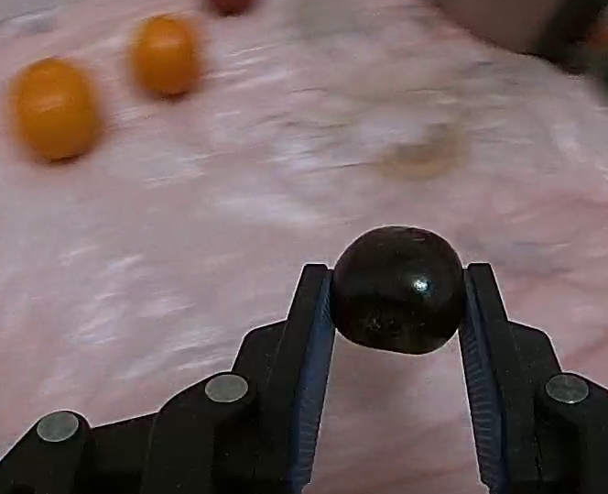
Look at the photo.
[INFO] the spot at pixel (529,419)/the spot at pixel (343,477) closer to camera: the spot at pixel (529,419)
[INFO] distance camera to the spot at pixel (519,222): 9.8 in
[INFO] dist the spot at pixel (276,38) to the spot at pixel (580,383): 9.2 in
[INFO] front-most of the spot at pixel (74,174), the spot at pixel (580,383): the spot at pixel (580,383)
[INFO] sensor-to-spot at pixel (192,129) distance: 9.4 in
[INFO] measured depth of the spot at pixel (276,38): 10.5 in
[INFO] the spot at pixel (529,419) distance from the spot at pixel (74,174): 8.0 in
